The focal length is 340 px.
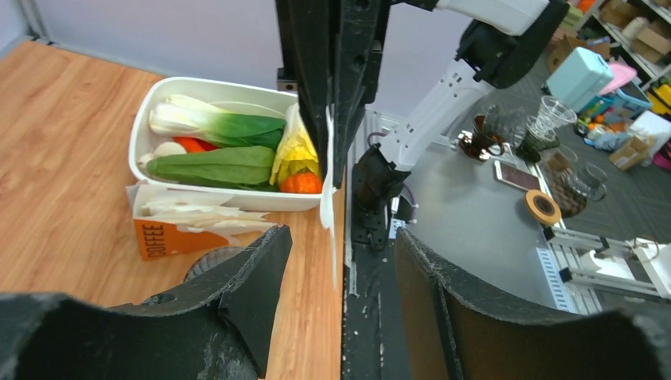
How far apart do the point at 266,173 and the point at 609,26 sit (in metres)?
4.991

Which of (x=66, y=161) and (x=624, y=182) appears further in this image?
(x=624, y=182)

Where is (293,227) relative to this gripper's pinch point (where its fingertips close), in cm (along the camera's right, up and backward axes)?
(-8.9, -4.6, -48.7)

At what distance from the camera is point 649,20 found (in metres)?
3.683

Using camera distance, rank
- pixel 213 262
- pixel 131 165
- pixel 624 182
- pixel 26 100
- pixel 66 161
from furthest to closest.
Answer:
pixel 624 182 → pixel 26 100 → pixel 66 161 → pixel 131 165 → pixel 213 262

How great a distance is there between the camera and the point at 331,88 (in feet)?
0.722

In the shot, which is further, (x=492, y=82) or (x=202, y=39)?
(x=202, y=39)

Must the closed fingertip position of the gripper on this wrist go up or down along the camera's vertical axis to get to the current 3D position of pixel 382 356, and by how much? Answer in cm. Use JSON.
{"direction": "down", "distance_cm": 24.2}

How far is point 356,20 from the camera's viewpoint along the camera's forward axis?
0.642 feet

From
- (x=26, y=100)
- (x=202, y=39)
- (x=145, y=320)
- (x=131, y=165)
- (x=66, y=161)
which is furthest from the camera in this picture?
(x=202, y=39)

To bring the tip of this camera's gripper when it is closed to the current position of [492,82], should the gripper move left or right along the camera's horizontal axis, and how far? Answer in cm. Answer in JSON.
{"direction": "right", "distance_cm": 20.6}

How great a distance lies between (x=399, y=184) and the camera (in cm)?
62.6

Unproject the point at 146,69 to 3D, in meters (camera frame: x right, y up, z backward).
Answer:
(-0.477, 0.303, -0.830)

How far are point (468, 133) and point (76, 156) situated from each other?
877 mm

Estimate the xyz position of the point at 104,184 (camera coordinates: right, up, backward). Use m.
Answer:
(-0.400, 0.014, -0.573)

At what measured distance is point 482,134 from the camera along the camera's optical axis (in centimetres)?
87.7

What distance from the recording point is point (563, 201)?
1.067m

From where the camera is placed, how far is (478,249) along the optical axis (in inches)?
29.12

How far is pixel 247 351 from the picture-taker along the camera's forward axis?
9.1 cm

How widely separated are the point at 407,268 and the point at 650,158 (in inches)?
163.15

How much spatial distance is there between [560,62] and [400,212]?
4.007 m

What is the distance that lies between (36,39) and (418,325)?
1.013 meters

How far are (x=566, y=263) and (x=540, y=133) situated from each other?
368 millimetres

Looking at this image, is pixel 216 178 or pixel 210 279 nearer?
pixel 210 279

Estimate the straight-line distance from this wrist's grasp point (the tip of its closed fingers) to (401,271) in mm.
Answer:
33

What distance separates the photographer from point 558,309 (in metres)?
0.707

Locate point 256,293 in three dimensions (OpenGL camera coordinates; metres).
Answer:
(-0.025, -0.029, -0.100)
